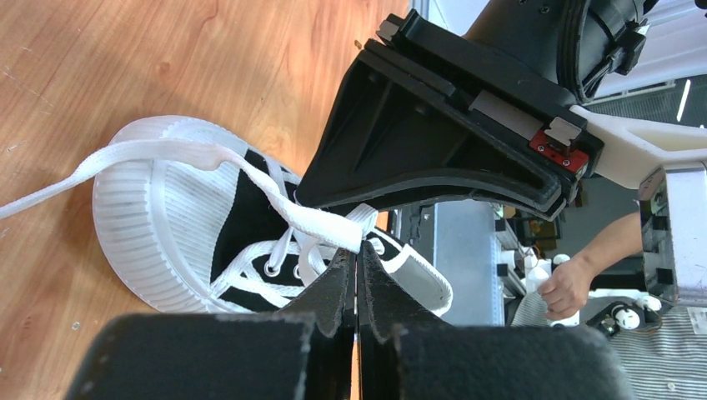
Find which of the point at (396, 216) and the point at (227, 107) lies farther from the camera. Tell me briefly.
The more distant is the point at (396, 216).
Say the depth of the point at (23, 202). Tell me briefly.
It's 139 mm away.
Range to the point at (513, 261)? Tell me briefly.
About 926 mm from the camera.
What depth does the camera see the point at (364, 169) at? Tell me briefly.
Roughly 165 mm.
The point at (498, 289) or the point at (509, 153): which one is farther away from the camera? Tell me briefly.
The point at (498, 289), it's more distant.
